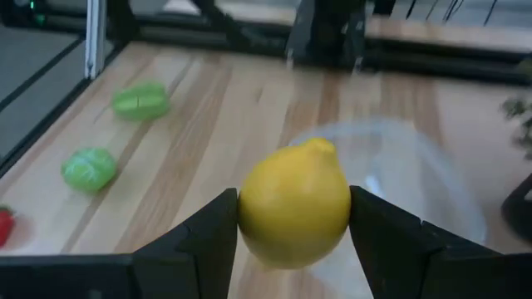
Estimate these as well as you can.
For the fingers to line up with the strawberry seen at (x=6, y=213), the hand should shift 283 mm to the left.
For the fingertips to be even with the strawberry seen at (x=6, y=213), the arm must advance 142 mm.
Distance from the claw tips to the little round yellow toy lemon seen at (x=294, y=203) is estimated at 19 mm.
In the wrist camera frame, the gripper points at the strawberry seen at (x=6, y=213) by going down.
